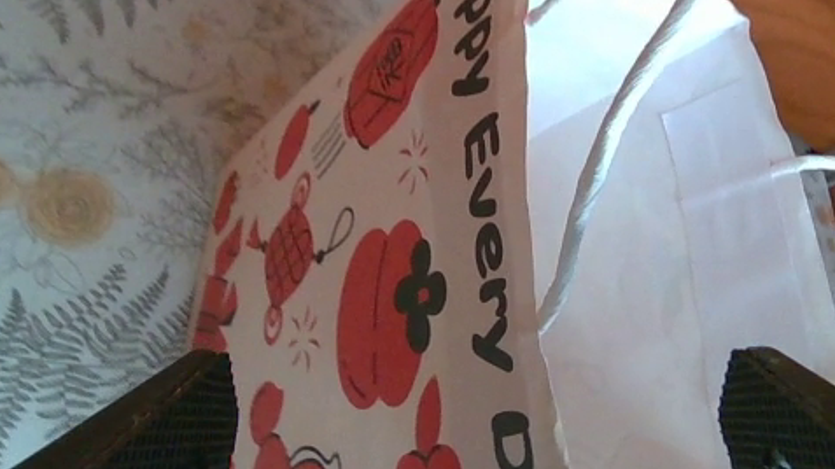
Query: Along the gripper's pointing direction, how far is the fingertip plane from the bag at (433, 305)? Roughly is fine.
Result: 0.07 m.
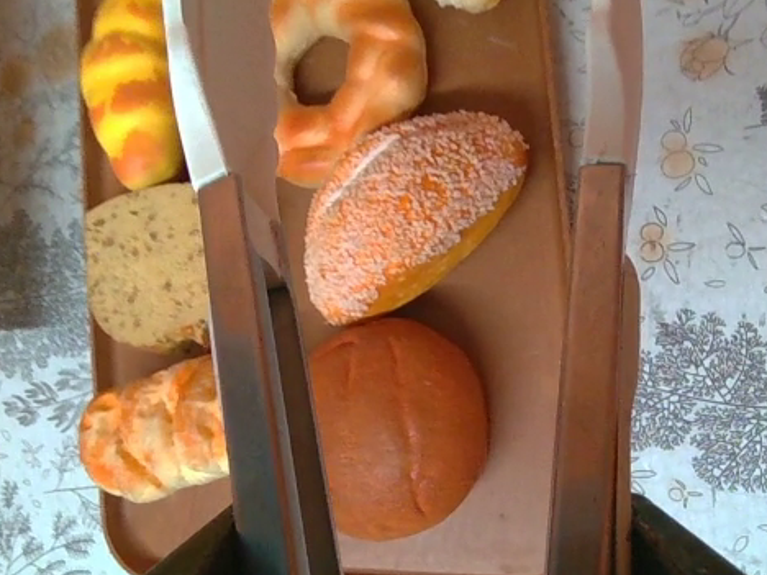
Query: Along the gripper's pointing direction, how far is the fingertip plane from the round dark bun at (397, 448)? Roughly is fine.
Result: 0.12 m.
